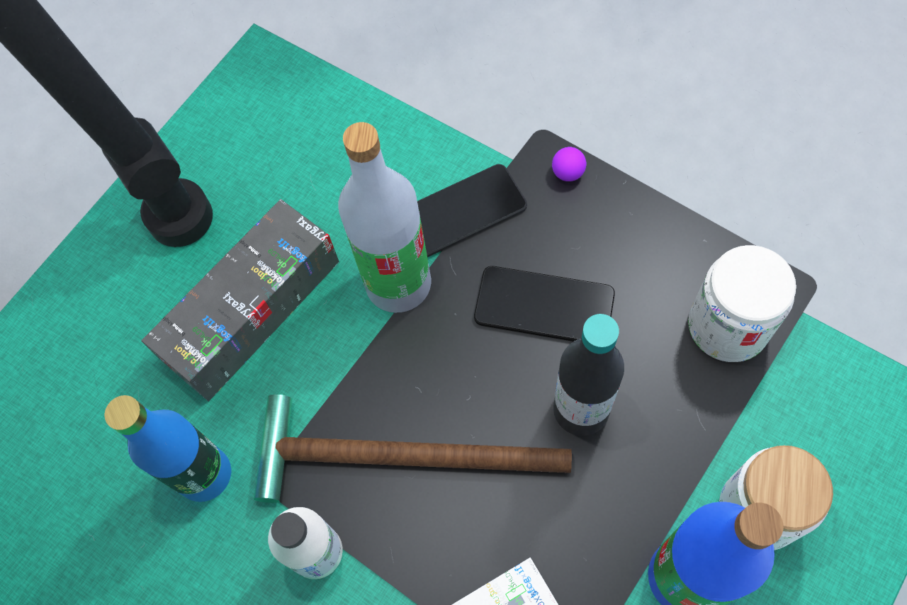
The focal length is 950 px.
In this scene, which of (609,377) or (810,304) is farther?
(810,304)

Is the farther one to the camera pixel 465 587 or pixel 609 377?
pixel 465 587

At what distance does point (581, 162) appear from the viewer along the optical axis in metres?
1.09

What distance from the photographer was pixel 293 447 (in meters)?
0.99

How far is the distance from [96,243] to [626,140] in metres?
1.21

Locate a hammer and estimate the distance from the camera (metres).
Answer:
(384, 453), 0.979 metres

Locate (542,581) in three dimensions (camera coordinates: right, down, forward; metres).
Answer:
(0.087, 0.273, 0.926)

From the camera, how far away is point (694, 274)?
106.6cm

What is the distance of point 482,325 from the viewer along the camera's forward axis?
1052mm

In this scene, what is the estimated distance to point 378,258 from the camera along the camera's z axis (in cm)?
93.8

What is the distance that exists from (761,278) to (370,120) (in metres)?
0.51

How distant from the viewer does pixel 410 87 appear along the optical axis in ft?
6.83

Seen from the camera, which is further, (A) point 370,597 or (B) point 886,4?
(B) point 886,4

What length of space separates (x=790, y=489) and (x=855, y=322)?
1.07 m

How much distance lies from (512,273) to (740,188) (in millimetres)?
1037

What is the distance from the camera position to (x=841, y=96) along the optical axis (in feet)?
6.61

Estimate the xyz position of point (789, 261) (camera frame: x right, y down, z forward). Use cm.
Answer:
(66.6, -8.2, 187.4)

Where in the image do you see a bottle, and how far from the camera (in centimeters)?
(305, 543), 85.7 centimeters

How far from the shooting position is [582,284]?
105.9 cm
